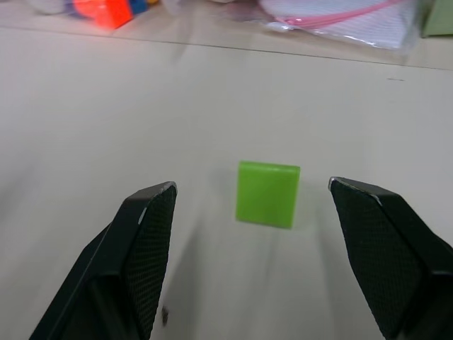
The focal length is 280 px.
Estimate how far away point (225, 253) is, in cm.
13.0
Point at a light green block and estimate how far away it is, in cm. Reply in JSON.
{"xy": [268, 193], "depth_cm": 13.4}
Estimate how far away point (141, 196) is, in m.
0.077
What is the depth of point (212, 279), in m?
0.121
